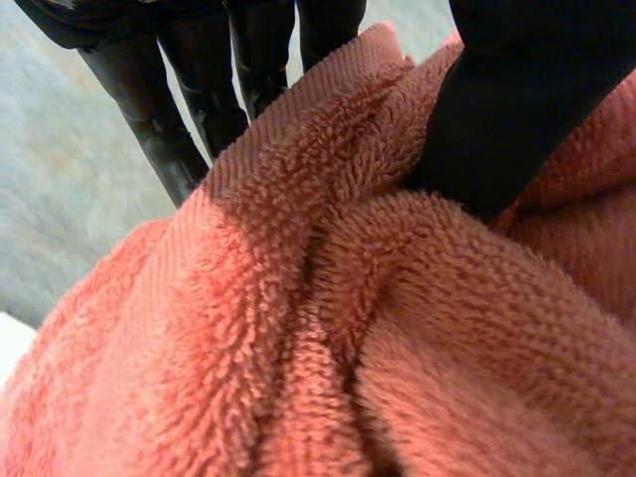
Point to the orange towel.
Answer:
[329,329]

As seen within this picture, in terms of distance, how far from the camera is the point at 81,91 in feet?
1.389

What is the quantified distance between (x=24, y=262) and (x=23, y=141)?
0.434ft

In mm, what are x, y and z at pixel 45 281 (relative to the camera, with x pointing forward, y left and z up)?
(433, 306, -45)

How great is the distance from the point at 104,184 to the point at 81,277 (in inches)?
4.29

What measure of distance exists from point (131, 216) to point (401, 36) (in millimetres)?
387

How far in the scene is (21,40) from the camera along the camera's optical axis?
0.410 m

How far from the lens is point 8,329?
409 mm

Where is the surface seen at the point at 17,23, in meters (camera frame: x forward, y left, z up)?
(0.409, 0.318, 0.231)

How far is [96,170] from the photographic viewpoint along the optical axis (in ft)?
1.417

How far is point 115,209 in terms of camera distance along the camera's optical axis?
43.8 centimetres

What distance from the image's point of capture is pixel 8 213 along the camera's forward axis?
0.421 m

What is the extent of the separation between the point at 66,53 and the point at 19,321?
0.972ft

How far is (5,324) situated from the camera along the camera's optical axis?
1.353 ft

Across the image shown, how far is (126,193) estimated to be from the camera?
439 mm
